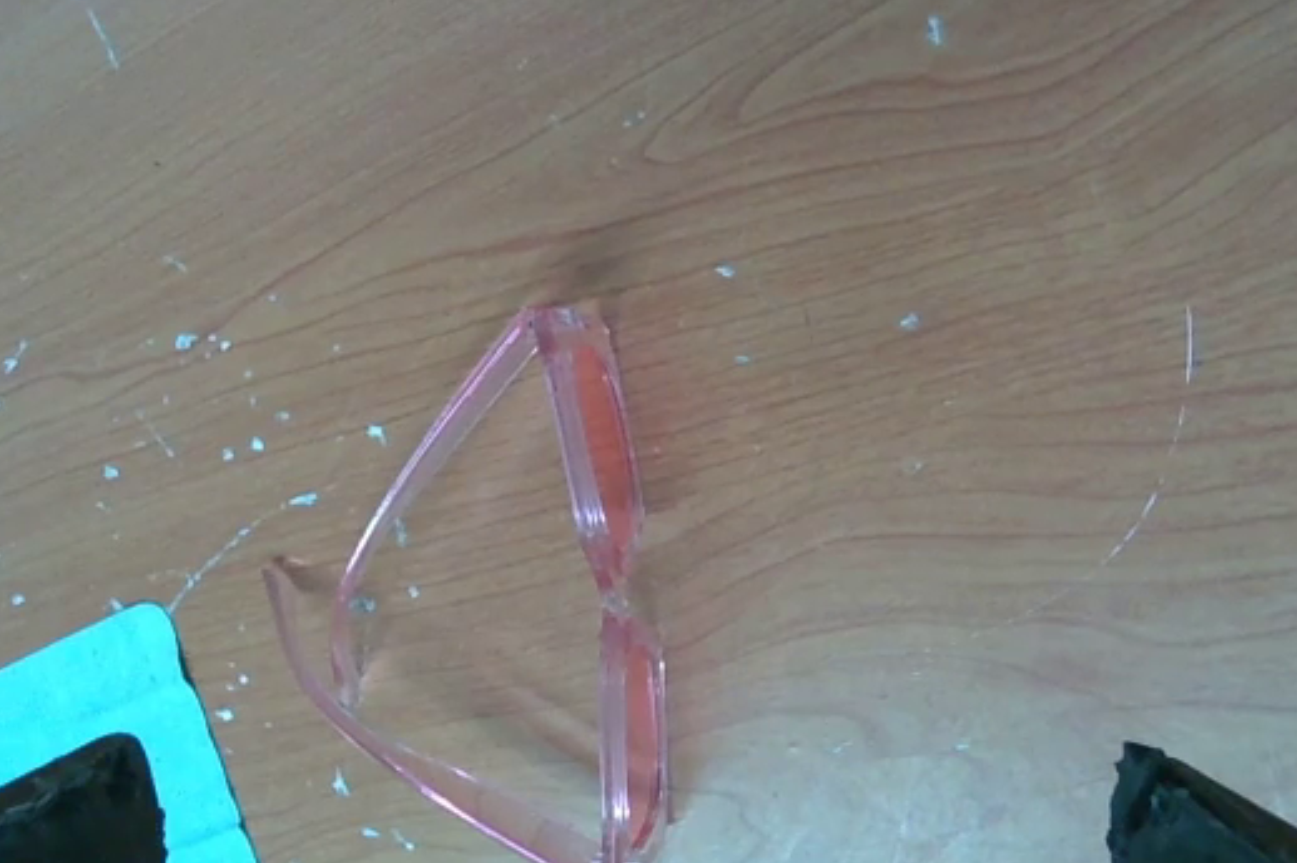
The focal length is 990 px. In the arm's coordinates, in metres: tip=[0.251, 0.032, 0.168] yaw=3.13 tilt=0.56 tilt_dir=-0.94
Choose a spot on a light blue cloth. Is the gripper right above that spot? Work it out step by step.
Light blue cloth: pixel (106, 681)
Spot straight below the gripper: (870, 552)
Gap right in the picture ≈ -0.259 m
Gap up in the picture ≈ -0.055 m
Picture right, in the arm's axes = (cos(yaw), sin(yaw)) = (cos(3.13), sin(3.13)) = (-1.000, 0.012)
Picture up, in the arm's axes = (-sin(yaw), cos(yaw)) = (-0.012, -1.000)
Move = gap right * picture right + gap up * picture up = -0.259 * (-1.000, 0.012) + (-0.055) * (-0.012, -1.000) = (0.260, 0.052) m
New position = tip + move = (0.251, 0.032) + (0.260, 0.052) = (0.511, 0.084) m
Length of the move = sqrt(0.260^2 + 0.052^2) = 0.265 m
Lined up (within 0.02 m)? 0.265 >= 0.02, so no
